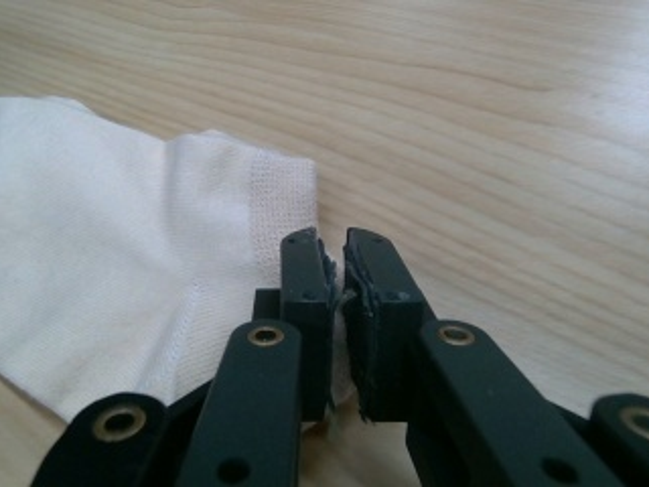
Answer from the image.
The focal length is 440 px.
Is it the point at (629, 108) or the ribbed cuff near (280, 205) that's closer to the camera? -> ribbed cuff near (280, 205)
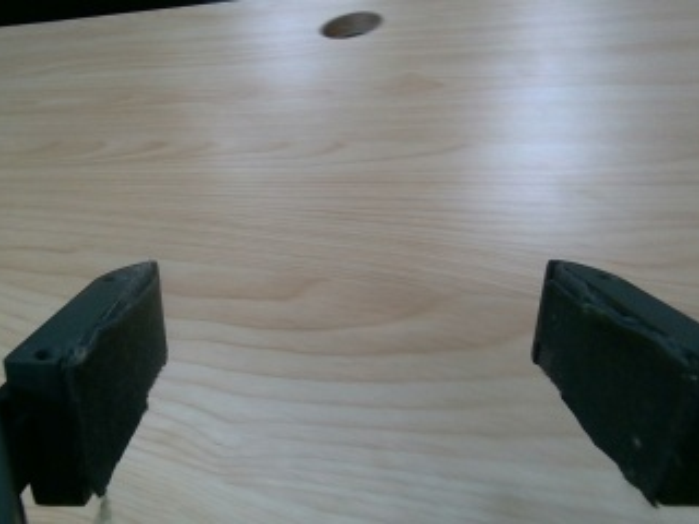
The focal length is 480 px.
Is it the light wooden table near (374, 186) or the point at (479, 481) that's closer to the camera? -> point at (479, 481)
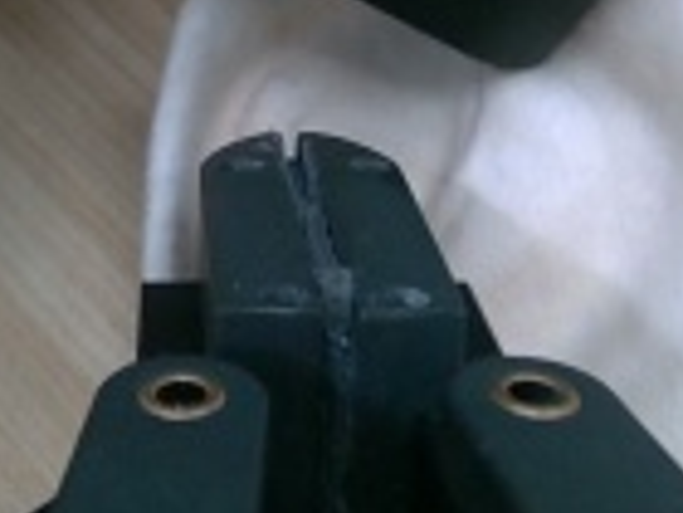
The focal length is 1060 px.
Is it the point at (26, 417) or the point at (612, 486) that's closer to the camera? -> point at (612, 486)
